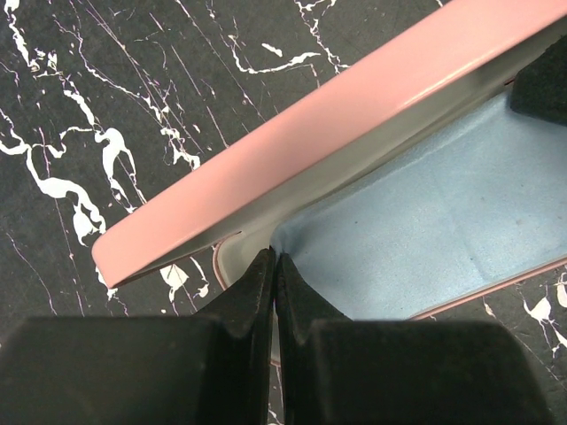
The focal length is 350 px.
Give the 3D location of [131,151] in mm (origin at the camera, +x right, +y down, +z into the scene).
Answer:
(-77, -34, 184)

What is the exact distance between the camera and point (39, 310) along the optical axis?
0.710ft

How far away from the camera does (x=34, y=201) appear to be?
0.206m

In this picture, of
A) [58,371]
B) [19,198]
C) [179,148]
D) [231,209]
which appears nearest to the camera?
[58,371]

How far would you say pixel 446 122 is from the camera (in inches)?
5.42

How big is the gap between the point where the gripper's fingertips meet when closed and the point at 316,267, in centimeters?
2.2

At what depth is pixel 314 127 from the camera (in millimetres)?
75

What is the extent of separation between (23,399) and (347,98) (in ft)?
0.229

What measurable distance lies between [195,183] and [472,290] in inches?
5.09

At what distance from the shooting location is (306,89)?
6.18 inches

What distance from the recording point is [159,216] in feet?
0.291

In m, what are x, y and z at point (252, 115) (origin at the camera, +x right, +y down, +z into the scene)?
(-0.012, -0.047, 0.165)

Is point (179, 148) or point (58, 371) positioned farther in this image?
point (179, 148)

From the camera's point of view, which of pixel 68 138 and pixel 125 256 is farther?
pixel 68 138

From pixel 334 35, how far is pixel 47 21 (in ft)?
0.515

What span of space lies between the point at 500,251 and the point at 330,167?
0.259 ft

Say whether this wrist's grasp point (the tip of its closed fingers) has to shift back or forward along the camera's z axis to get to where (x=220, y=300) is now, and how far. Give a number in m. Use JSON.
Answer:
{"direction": "back", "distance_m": 0.058}

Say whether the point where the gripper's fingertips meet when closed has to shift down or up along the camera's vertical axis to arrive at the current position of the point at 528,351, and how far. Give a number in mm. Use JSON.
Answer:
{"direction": "down", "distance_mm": 40}

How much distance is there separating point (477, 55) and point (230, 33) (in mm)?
126

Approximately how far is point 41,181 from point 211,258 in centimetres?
11.5

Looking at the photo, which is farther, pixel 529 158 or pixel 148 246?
pixel 529 158

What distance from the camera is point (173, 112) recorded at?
6.90 inches

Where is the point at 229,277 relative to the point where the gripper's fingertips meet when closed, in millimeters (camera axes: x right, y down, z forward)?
(-22, 13, 29)

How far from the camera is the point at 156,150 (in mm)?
180

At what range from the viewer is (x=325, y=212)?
0.150 meters

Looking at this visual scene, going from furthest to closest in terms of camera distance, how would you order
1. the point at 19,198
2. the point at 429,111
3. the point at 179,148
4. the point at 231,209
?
the point at 19,198
the point at 179,148
the point at 429,111
the point at 231,209

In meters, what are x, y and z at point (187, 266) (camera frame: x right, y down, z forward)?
(-0.048, 0.028, 0.185)
